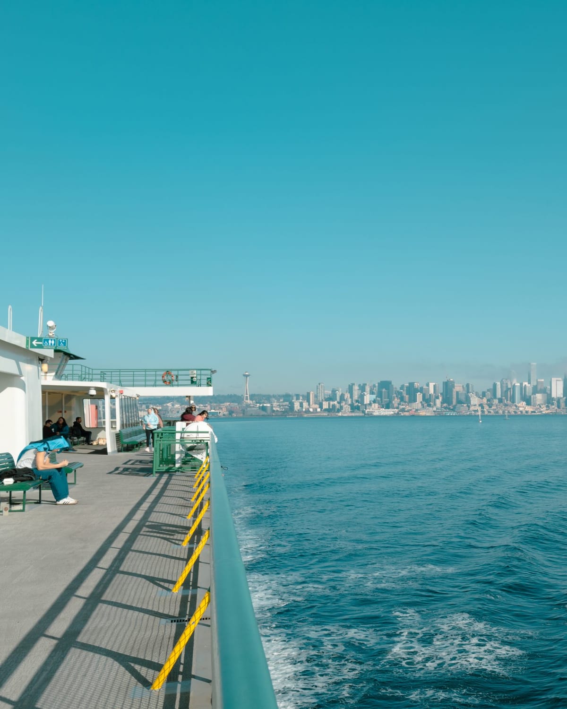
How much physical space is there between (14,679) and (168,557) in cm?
336

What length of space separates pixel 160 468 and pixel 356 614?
260 inches

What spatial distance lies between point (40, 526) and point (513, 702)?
318 inches

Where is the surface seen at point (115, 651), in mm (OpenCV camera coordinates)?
(-1338, 2366, 4711)

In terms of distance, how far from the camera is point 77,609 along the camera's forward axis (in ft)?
18.7

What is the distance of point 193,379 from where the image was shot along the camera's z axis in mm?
28766

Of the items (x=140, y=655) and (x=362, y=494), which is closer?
(x=140, y=655)

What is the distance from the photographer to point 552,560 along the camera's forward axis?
57.4 ft

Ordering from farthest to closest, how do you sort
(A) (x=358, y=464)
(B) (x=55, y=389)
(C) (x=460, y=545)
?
(A) (x=358, y=464)
(B) (x=55, y=389)
(C) (x=460, y=545)

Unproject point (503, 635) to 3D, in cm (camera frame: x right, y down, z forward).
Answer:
(438, 561, 1178)

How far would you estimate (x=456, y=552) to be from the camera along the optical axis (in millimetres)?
18391

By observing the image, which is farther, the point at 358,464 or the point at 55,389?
the point at 358,464

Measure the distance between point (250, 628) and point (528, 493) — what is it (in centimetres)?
3362

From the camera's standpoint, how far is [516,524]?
23062mm

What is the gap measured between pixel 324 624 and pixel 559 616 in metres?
5.20

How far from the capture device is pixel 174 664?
4.40 metres

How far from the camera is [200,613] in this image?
15.5ft

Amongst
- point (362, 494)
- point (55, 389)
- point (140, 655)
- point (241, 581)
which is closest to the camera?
point (241, 581)

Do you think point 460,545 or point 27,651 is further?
point 460,545

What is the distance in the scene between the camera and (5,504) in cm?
1119

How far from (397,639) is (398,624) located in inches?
28.6

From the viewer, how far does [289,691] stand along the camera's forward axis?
9.48m

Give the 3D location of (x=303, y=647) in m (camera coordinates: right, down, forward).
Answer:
(0.37, 5.46, 11.01)
